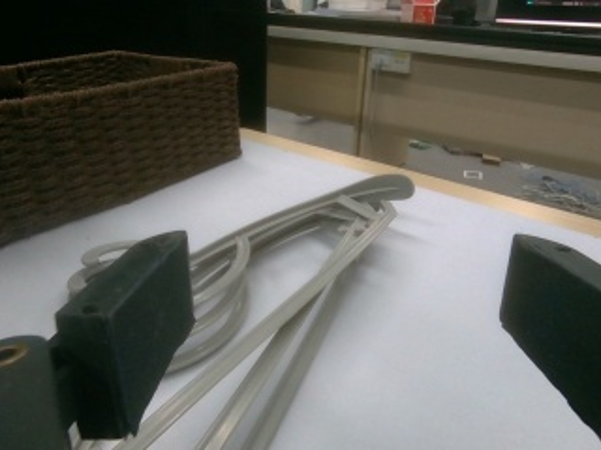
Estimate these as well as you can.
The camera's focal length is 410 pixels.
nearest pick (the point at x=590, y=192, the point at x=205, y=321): The point at x=205, y=321
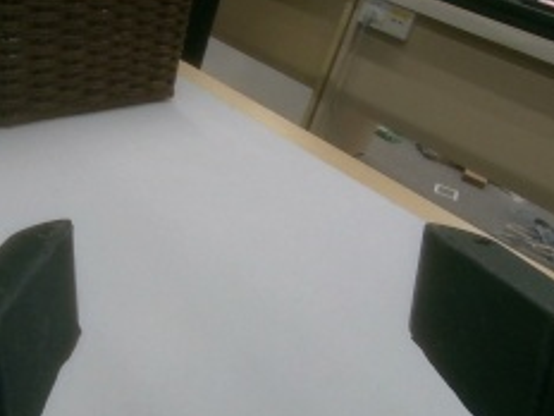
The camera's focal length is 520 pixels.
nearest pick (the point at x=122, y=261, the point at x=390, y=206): The point at x=122, y=261
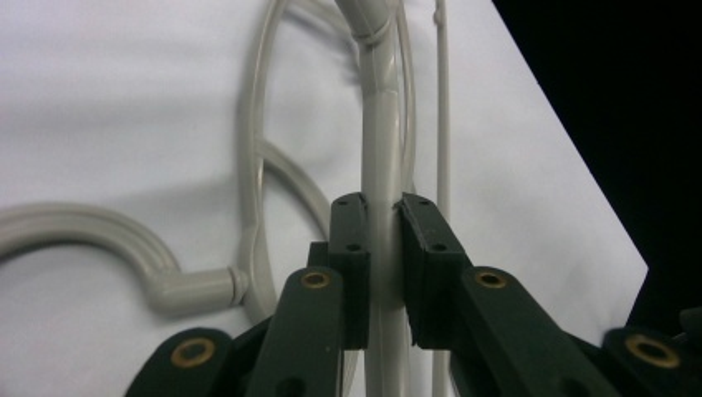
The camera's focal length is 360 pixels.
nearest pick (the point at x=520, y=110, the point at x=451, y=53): The point at x=451, y=53
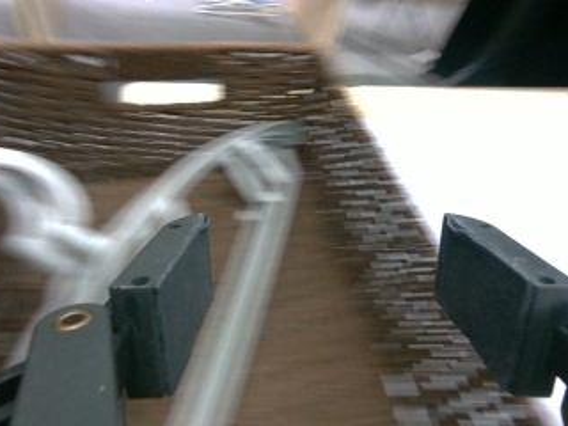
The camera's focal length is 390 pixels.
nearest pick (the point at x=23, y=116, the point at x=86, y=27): The point at x=23, y=116
